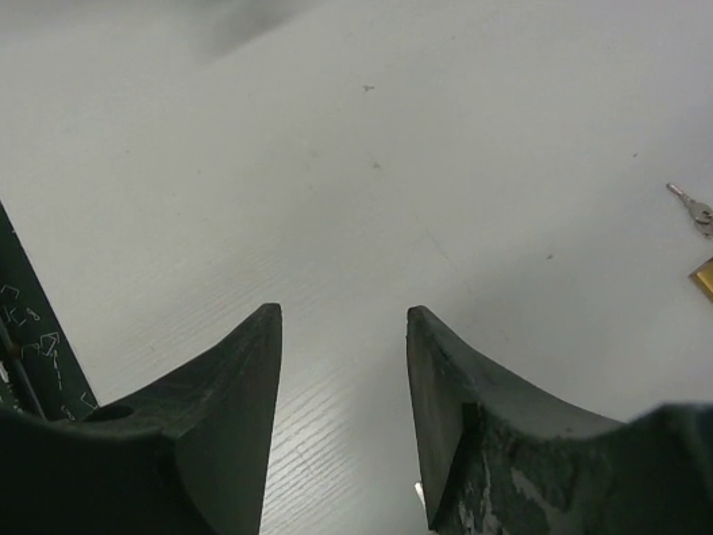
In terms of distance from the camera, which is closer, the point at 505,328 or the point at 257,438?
the point at 257,438

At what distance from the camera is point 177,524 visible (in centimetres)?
6.5

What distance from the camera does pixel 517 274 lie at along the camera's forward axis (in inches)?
13.41

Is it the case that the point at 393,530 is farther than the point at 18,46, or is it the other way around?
the point at 18,46

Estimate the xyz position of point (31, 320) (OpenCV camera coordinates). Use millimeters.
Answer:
(-229, 38, 367)

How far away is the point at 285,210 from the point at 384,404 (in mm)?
143

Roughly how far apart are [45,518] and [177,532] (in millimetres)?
30

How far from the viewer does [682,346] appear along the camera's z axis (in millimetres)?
325

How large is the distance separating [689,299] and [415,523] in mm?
217

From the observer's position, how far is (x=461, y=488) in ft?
0.259

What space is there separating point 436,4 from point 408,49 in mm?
44

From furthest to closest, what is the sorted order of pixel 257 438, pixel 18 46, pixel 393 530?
pixel 18 46 > pixel 393 530 > pixel 257 438

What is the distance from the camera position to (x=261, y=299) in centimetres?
34.5

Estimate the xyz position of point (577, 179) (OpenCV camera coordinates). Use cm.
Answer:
(14.8, -5.9, 35.4)

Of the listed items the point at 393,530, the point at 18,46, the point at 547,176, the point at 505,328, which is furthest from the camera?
the point at 18,46

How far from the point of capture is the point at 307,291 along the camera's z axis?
34.5cm

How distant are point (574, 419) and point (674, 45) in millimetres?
401

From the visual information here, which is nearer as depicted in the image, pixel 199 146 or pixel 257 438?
pixel 257 438

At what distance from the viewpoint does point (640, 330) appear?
1.078ft

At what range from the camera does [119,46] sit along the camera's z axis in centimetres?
39.7

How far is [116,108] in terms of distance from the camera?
15.14 inches

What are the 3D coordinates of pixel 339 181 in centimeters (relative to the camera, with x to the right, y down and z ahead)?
(-1.2, -5.9, 36.2)
